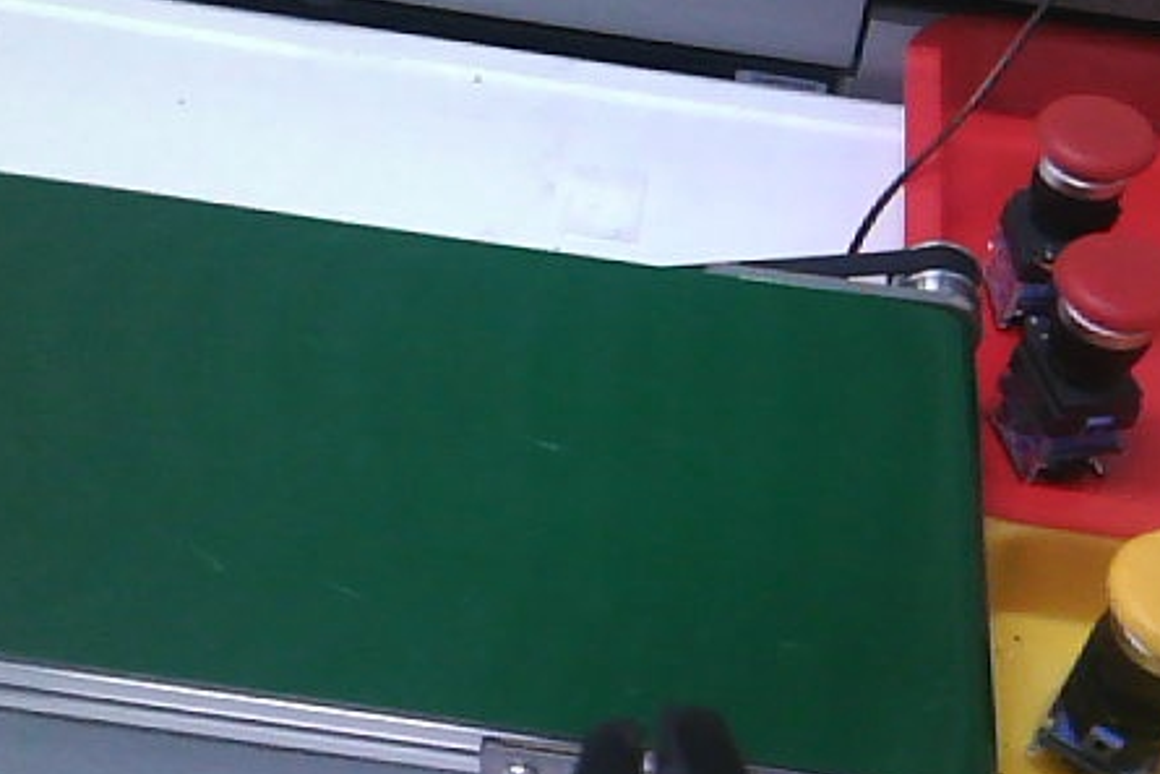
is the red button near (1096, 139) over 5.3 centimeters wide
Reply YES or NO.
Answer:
NO.
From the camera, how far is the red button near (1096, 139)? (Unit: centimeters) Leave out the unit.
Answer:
40.3
